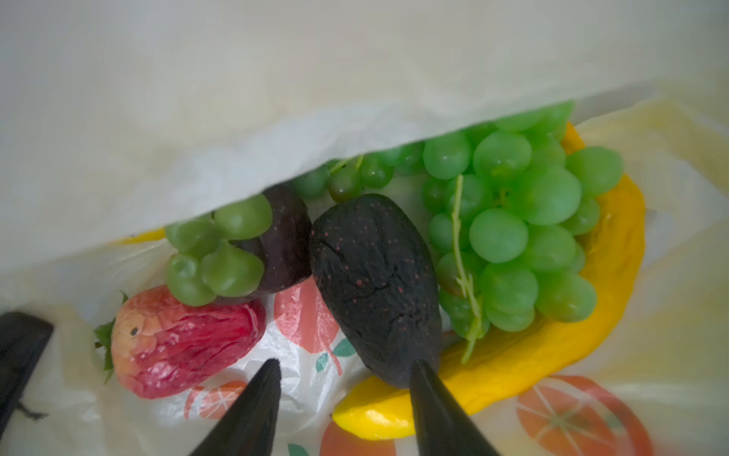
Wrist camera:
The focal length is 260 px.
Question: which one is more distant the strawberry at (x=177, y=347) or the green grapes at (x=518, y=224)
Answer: Probably the strawberry.

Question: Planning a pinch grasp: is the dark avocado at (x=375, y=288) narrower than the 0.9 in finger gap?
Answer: No.

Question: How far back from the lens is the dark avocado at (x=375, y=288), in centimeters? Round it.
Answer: Around 10 cm.

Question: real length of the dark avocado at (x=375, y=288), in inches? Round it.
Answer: It measures roughly 3 in.

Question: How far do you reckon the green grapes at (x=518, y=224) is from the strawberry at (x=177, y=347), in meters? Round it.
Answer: Straight line: 0.15 m.

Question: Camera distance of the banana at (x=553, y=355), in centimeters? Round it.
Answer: The banana at (x=553, y=355) sits about 11 cm away.

